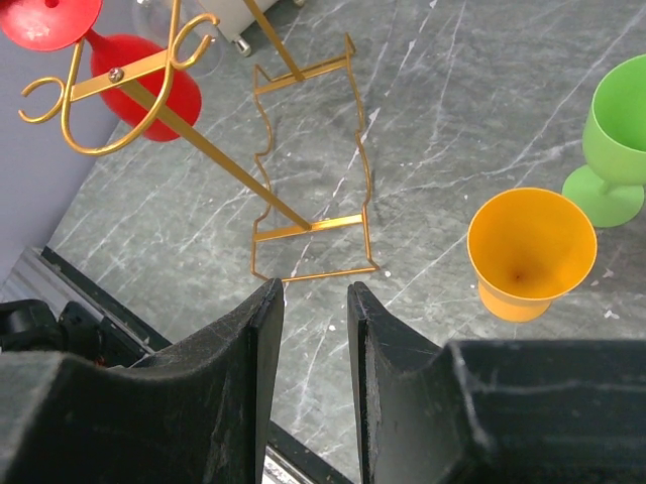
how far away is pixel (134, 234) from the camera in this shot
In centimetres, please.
65.8
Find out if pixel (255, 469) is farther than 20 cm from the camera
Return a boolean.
false
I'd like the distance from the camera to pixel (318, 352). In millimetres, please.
483
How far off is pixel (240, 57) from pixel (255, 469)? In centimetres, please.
71.7
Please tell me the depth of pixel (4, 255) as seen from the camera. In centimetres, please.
72.6
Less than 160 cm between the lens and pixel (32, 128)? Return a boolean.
true
